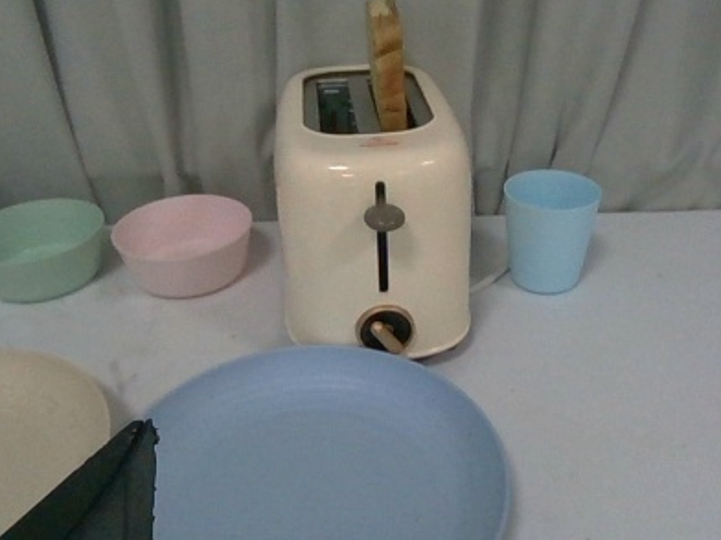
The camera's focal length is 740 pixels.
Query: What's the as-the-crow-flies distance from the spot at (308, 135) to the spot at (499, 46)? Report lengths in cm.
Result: 22.9 cm
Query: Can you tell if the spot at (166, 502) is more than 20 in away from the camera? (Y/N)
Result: N
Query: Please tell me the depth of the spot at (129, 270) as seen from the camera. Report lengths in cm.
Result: 61.8 cm
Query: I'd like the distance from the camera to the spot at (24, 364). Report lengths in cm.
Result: 51.2 cm
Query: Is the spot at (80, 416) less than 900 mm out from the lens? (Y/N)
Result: Y
